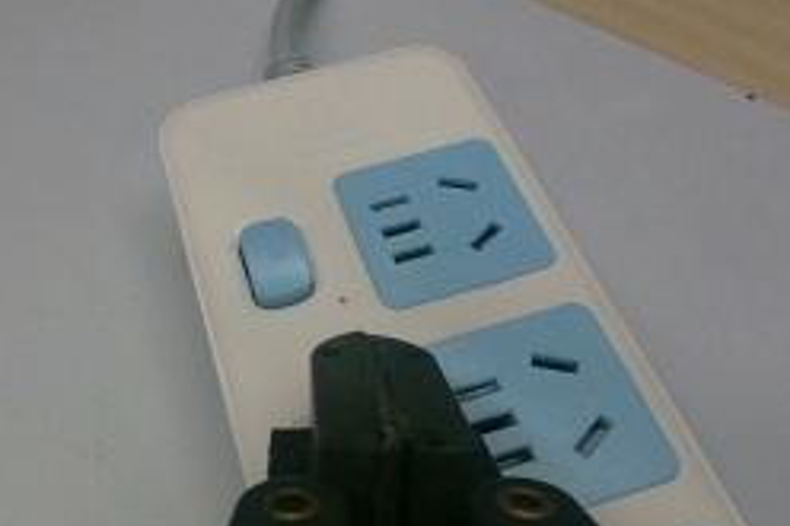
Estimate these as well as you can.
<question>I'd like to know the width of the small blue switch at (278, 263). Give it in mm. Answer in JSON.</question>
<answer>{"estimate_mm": 12}</answer>
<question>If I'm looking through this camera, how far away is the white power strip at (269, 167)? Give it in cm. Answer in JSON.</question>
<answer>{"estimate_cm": 14.1}</answer>
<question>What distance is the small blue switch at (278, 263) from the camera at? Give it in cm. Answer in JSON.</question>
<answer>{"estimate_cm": 12.7}</answer>
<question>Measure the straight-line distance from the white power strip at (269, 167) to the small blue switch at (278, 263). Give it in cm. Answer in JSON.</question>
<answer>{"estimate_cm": 2.6}</answer>
